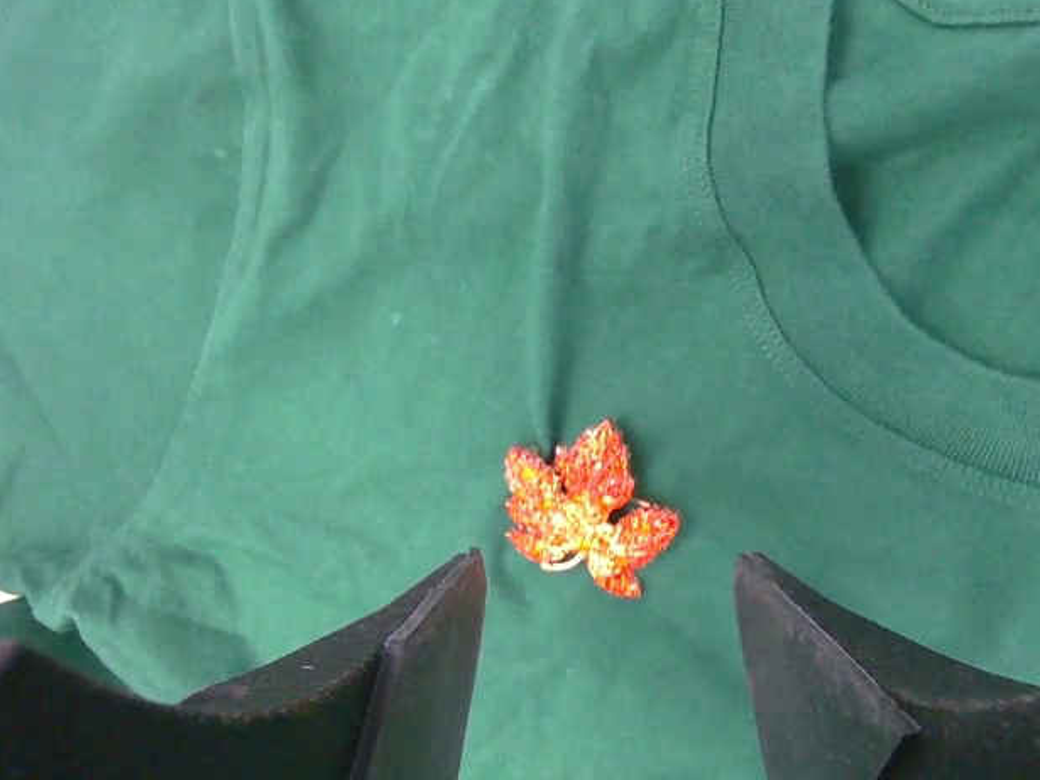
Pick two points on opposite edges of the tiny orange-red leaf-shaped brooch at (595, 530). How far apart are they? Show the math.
Actual size ≈ 3.9 cm
Opposite edges: (549, 464), (640, 594)
Apparent size = √((640 - 549)² + (594 - 464)²) = 159 px
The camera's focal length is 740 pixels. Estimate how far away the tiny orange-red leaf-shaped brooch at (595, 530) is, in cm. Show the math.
Depth = focal length × actual size / apparent size = 740 × 3.9 / 159 = 18.2 cm
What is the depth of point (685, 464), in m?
0.171
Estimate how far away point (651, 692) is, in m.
0.189
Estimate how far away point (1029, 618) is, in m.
0.157
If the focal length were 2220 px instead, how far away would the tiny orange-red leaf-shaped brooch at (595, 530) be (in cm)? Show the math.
Depth = focal length × actual size / apparent size = 2220 × 3.9 / 159 = 54.5 cm
